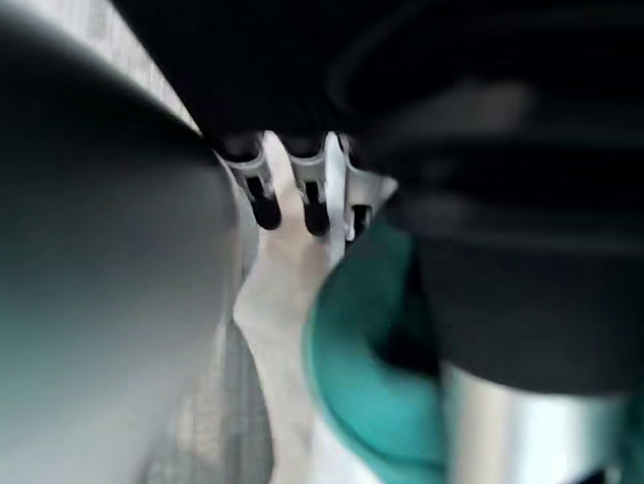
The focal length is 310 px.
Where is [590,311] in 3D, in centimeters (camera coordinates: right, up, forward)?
(4.4, -1.1, 4.9)

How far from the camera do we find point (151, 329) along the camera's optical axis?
0.08 m

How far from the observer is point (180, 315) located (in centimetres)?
9.4

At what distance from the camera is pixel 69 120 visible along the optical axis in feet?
0.22

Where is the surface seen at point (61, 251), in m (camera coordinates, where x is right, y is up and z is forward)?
(-0.053, -0.002, 0.064)

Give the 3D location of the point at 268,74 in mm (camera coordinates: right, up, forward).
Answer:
(-11, 35, 67)

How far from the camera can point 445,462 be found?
2.77 inches

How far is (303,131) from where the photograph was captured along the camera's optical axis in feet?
0.27

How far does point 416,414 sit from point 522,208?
5.5cm

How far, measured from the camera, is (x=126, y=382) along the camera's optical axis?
79 mm

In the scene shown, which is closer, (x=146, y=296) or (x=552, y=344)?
(x=552, y=344)

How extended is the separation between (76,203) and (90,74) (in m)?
0.03

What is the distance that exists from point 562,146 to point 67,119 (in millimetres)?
92

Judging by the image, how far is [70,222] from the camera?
0.07 m

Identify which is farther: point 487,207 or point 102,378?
point 102,378

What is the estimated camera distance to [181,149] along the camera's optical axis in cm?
9.1

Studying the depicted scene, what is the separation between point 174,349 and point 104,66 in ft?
0.26

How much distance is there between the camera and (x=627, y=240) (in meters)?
0.04

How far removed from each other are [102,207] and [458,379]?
8.7cm

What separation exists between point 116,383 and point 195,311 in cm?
2.8
